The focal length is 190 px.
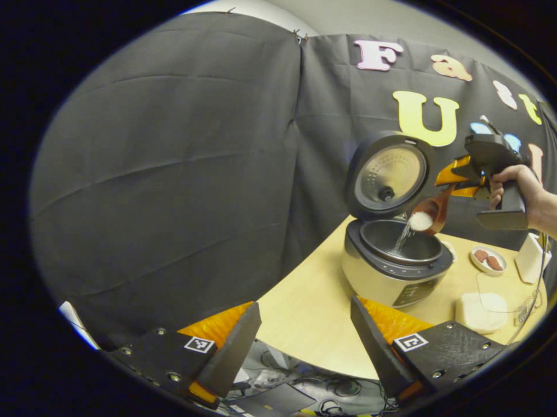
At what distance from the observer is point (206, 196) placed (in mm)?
705

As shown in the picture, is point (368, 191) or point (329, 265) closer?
point (368, 191)

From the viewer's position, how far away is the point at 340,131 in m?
0.85

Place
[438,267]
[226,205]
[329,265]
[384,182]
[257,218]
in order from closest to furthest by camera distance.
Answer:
[438,267] → [384,182] → [329,265] → [226,205] → [257,218]

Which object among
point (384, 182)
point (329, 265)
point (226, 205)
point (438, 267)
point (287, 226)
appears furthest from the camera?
point (287, 226)

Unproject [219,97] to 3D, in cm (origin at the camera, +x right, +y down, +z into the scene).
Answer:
(-26.0, -51.4, 60.3)

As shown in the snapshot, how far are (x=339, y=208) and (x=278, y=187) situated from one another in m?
0.36

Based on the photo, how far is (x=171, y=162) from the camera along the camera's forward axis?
0.57 meters

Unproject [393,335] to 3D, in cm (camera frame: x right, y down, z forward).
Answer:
(6.2, 8.3, 6.6)

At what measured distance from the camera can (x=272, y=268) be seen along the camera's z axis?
3.547ft

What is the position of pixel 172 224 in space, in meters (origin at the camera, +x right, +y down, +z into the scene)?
(-0.408, 0.064, 0.625)

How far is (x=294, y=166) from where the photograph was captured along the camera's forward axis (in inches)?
39.76

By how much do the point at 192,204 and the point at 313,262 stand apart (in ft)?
1.68

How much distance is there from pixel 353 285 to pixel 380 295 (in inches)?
3.37

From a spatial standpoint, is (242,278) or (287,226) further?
(287,226)

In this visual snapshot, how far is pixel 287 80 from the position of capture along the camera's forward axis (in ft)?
2.59

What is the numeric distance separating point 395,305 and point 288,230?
0.88 metres

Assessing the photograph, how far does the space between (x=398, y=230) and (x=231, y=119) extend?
30.61 inches

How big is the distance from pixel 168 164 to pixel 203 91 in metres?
0.35

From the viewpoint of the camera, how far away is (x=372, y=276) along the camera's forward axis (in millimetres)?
314

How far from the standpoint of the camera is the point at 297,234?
3.938 feet

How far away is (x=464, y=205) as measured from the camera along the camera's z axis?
0.57 m

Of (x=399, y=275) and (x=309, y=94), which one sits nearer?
(x=399, y=275)
